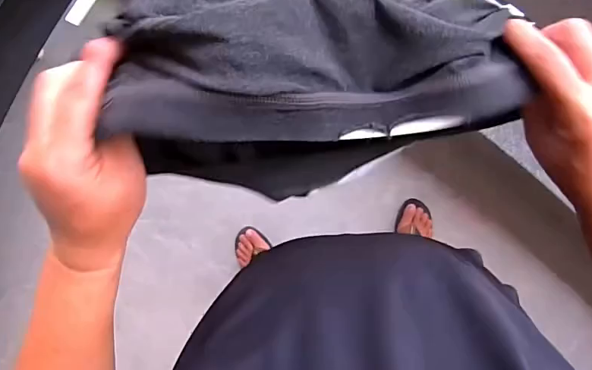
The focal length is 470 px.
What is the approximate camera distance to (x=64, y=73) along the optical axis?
24.5cm

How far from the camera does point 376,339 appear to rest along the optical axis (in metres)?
0.240

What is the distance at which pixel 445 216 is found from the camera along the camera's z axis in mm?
1306

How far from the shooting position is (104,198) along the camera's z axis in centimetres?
26.3

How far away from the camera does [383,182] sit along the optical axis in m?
1.342

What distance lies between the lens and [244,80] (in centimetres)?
21.2

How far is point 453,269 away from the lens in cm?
29.1

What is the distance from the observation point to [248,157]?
29.5cm

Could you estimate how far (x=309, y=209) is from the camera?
131.6cm
